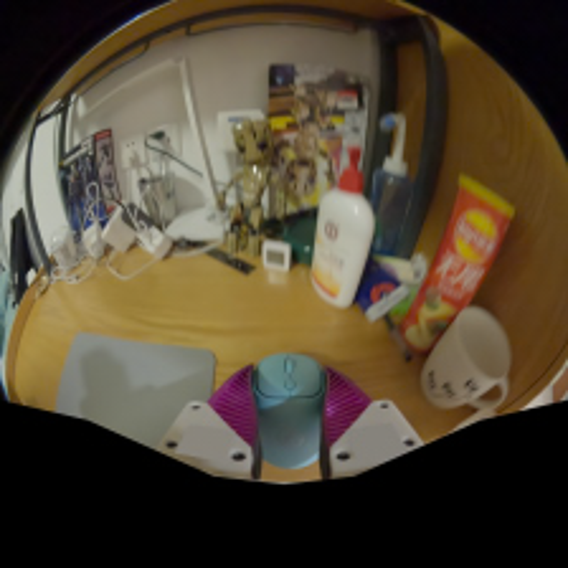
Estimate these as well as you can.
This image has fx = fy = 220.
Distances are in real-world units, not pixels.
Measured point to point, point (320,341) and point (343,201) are 16.2 cm apart.
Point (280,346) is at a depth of 25.2 cm.
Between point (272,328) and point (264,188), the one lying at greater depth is point (264,188).
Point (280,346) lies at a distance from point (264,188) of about 26.9 cm.
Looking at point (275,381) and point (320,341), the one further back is point (320,341).
